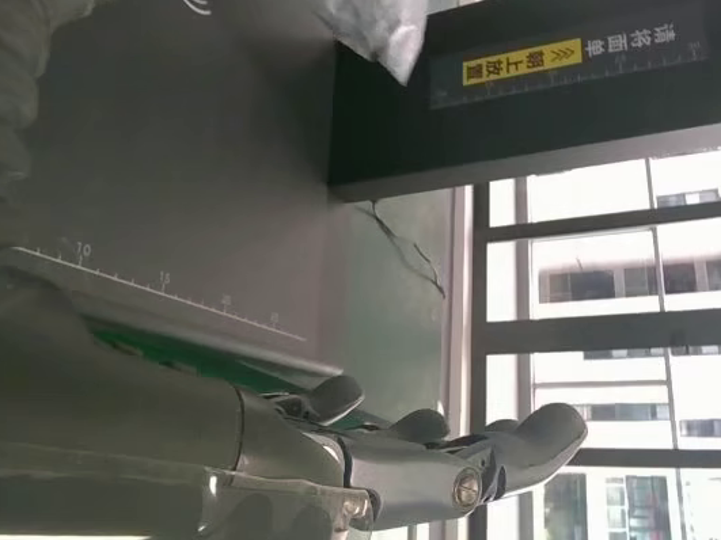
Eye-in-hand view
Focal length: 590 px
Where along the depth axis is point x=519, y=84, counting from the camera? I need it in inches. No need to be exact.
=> 14
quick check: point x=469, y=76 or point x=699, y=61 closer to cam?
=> point x=699, y=61
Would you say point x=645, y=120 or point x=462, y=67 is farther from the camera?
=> point x=462, y=67
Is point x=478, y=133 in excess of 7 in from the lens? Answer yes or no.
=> Yes
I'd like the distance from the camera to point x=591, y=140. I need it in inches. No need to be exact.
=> 12
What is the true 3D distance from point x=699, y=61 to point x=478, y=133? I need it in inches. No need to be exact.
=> 5
